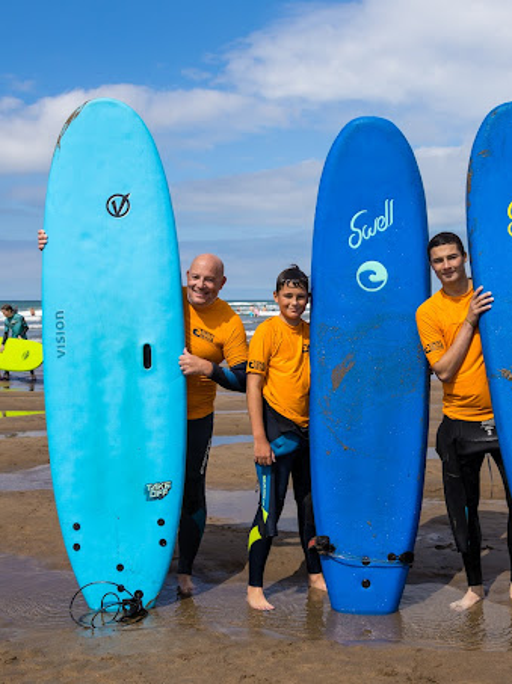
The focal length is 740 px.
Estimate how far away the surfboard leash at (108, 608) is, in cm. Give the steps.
Edge pixels: (67, 609), (143, 598)
True size: about 35.0 cm
Size in pixels = sqrt((143 - 67)^2 + (609 - 598)^2) = 77 px
Depth = focal length * true size / size in pixels = 740 * 35.0 / 77 = 336.4 cm
